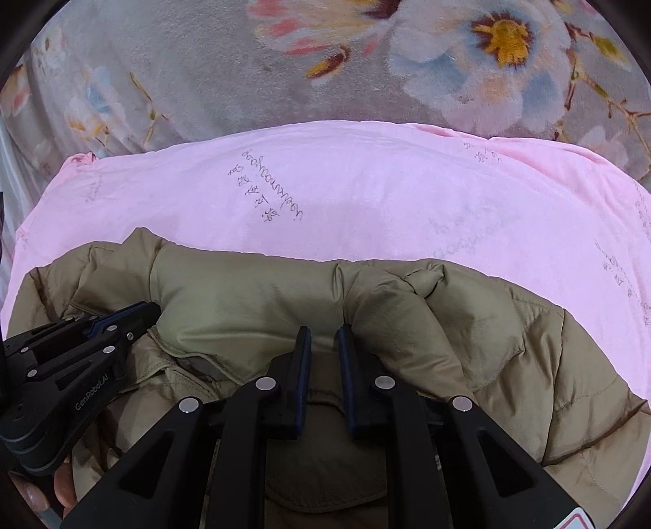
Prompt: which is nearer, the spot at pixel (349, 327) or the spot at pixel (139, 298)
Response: spot at pixel (349, 327)

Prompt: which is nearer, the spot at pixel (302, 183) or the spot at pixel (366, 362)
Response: spot at pixel (366, 362)

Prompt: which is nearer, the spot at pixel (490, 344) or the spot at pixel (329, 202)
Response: spot at pixel (490, 344)

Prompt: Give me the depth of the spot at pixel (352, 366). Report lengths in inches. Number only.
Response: 3.3

